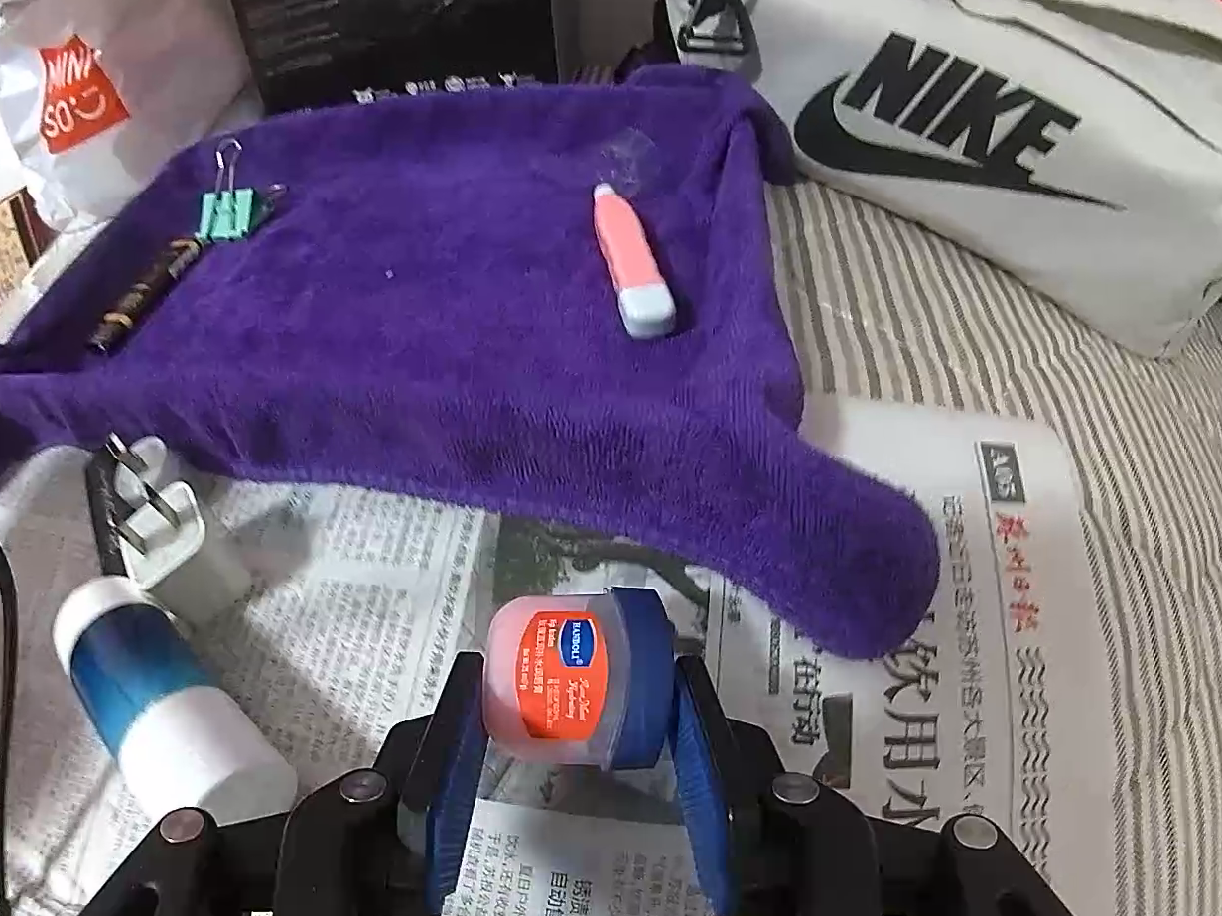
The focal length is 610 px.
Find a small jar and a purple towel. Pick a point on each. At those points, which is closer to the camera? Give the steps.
Small jar: pixel (580, 672), depth ≈ 10.6 cm
Purple towel: pixel (420, 327), depth ≈ 19.8 cm
Depths: 10.6 < 19.8
Answer: small jar
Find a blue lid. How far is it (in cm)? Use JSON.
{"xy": [652, 658], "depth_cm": 10.6}
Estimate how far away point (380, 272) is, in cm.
21.7
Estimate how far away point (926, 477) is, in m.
0.15
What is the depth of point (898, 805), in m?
0.11
